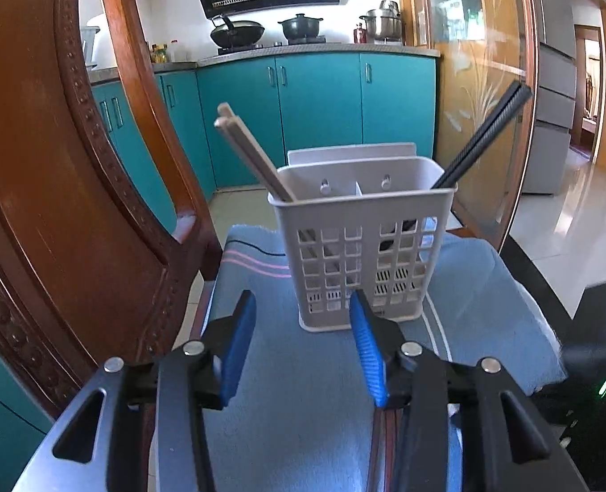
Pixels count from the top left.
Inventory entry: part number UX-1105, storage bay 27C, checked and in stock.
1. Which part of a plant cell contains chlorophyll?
The chloroplasts
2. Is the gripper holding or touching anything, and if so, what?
The gripper isn't holding anything; its jaws are open and empty.
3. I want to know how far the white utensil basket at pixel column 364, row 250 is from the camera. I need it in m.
roughly 0.215 m
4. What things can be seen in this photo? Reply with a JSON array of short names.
["utensil basket", "chopsticks", "blue cloth", "gripper", "carved wooden chair", "teal cabinets", "countertop", "pots and pans", "stove", "tiled floor"]
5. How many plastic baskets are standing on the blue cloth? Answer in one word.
One
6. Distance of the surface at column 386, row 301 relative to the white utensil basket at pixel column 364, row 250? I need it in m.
roughly 0.071 m
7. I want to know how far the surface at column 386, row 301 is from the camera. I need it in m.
roughly 0.254 m
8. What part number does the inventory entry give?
The part number is UX-1105.
